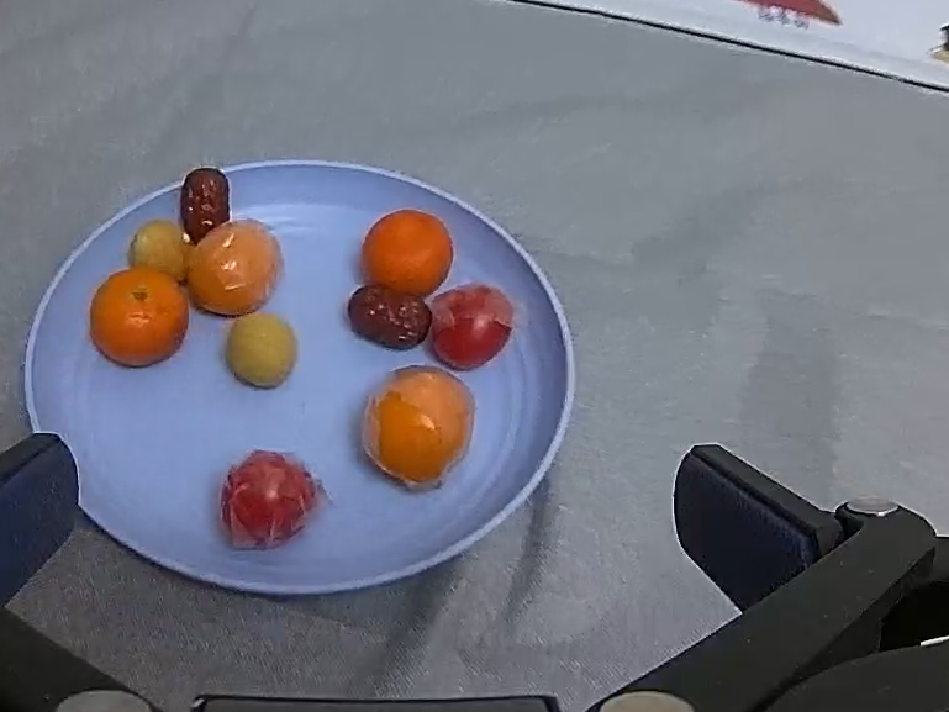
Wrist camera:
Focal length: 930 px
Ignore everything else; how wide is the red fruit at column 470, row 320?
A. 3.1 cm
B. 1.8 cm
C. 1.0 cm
A
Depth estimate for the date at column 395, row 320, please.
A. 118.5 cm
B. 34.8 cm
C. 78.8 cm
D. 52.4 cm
B
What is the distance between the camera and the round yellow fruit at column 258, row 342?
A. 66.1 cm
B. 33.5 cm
B
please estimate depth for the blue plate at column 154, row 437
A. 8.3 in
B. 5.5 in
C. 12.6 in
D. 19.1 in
C
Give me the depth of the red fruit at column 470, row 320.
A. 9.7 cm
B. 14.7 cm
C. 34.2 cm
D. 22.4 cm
C
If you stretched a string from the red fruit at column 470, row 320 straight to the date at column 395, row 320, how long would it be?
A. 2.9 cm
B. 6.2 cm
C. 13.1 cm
A
